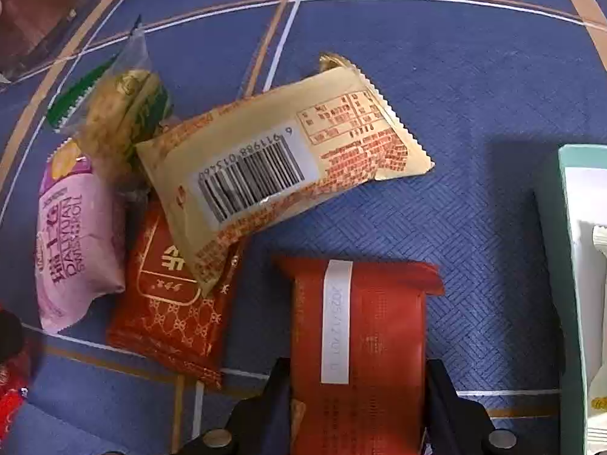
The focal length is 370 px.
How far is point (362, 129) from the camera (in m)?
0.12
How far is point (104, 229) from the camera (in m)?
0.13
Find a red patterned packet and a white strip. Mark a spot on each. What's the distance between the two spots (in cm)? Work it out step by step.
Red patterned packet: at (172, 304), depth ≈ 13.1 cm
White strip: at (336, 323), depth ≈ 11.0 cm
Offset across the image ≈ 6.5 cm
Depth offset = 13.1 - 11.0 = 2.1 cm
Total distance = sqrt(offset across the image^2 + depth offset^2) = sqrt(6.5^2 + 2.1^2) = 6.8 cm
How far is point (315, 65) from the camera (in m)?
0.18
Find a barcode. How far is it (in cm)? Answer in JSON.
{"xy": [281, 170], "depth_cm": 11.3}
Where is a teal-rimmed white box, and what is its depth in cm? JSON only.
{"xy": [551, 218], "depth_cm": 12.4}
